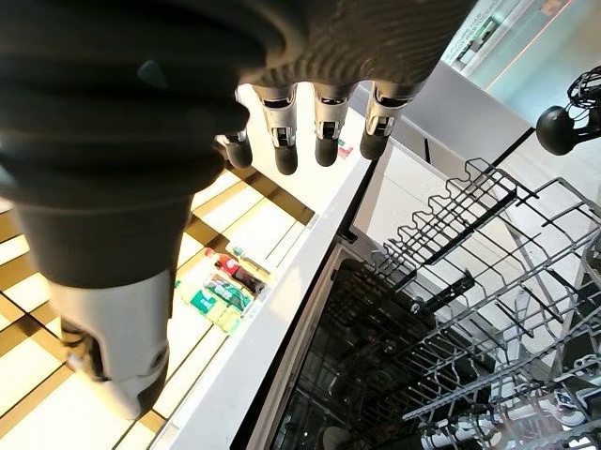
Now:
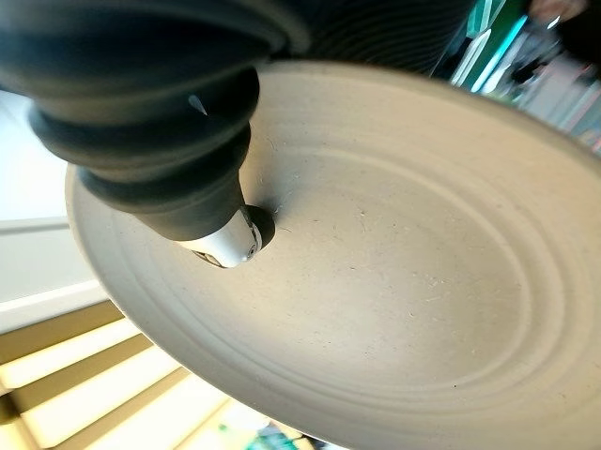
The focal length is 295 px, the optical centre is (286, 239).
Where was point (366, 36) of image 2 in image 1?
moved
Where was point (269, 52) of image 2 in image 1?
on the gripper
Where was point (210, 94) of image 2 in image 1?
on the gripper
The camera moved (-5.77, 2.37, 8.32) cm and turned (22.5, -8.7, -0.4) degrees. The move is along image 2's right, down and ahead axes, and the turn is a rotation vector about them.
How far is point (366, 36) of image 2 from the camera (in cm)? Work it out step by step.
In image 1: it moved, so can't triangulate
Depth by eye ~ 9.5 cm
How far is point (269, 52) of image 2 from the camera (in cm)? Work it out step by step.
In image 1: it moves with the camera, so can't triangulate
Depth by eye ~ 6.2 cm
